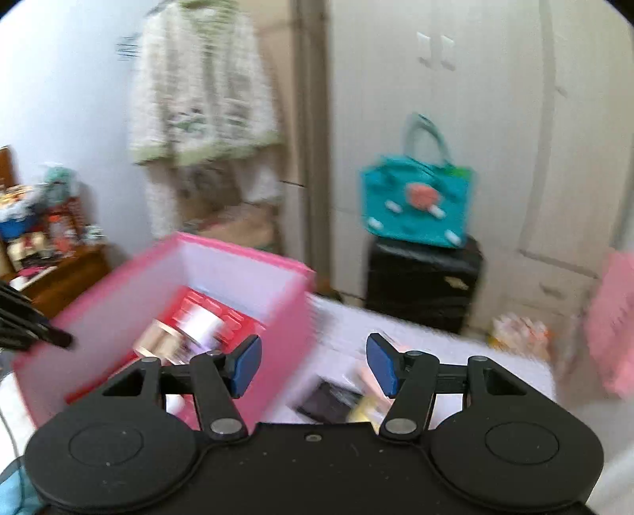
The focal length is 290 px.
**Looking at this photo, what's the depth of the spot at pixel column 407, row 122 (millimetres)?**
816 millimetres

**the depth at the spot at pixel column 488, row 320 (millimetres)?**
1031 millimetres

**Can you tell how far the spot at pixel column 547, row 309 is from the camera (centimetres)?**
86.4 centimetres

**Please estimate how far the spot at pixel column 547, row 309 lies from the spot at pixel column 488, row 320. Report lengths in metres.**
0.261 metres

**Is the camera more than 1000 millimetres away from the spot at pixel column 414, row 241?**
no

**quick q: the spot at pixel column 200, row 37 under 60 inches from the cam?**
yes

